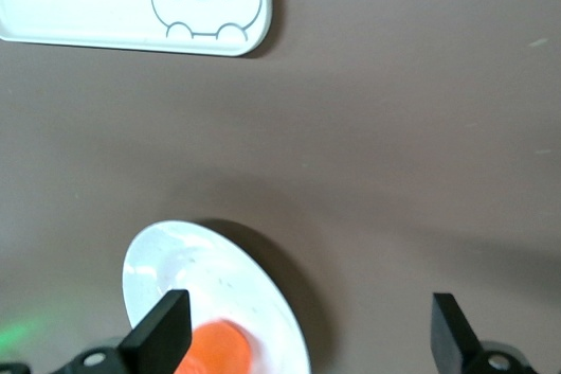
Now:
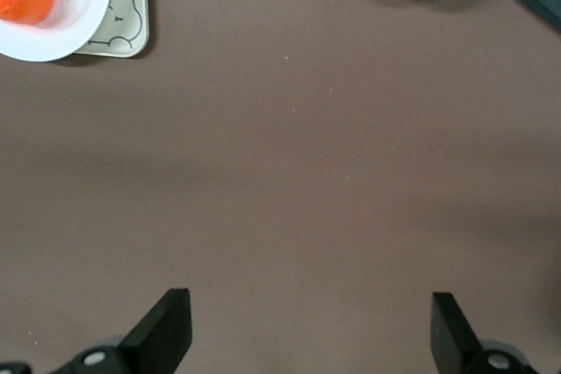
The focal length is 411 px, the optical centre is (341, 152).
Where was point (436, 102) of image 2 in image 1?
out of view
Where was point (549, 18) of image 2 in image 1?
out of view
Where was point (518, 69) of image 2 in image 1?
out of view
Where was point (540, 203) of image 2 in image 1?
out of view
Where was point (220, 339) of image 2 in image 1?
out of view
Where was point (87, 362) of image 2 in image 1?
on the gripper
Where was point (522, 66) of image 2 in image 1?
out of view
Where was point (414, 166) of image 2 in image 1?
out of view
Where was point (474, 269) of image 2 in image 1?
out of view
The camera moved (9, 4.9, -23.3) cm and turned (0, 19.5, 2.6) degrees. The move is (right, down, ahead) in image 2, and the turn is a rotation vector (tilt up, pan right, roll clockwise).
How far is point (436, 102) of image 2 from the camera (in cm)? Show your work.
Match in image 1: out of view, so can't triangulate
Depth by eye ~ 48.2 cm
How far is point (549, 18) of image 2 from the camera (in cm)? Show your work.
Match in image 1: out of view, so can't triangulate
Depth by eye ~ 43.5 cm
